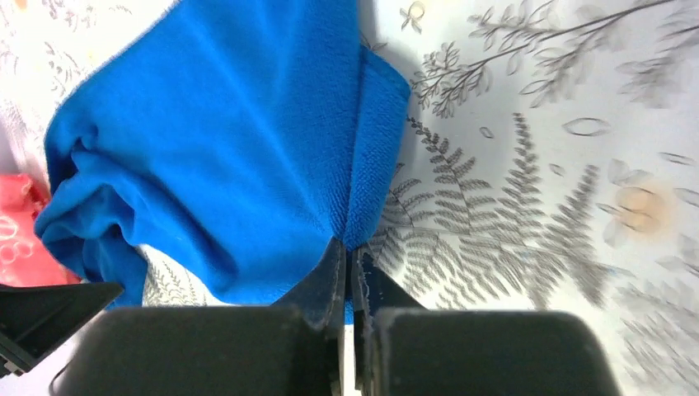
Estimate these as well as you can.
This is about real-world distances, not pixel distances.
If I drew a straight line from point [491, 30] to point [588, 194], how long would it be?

62 mm.

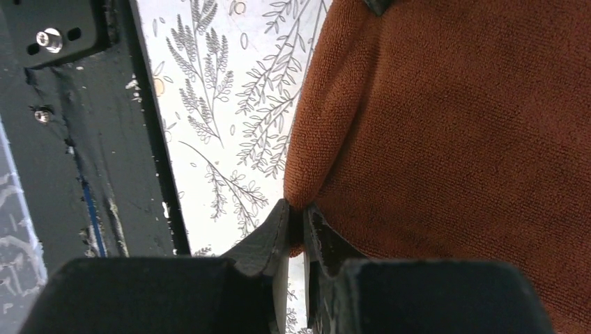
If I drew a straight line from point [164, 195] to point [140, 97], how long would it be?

61 mm.

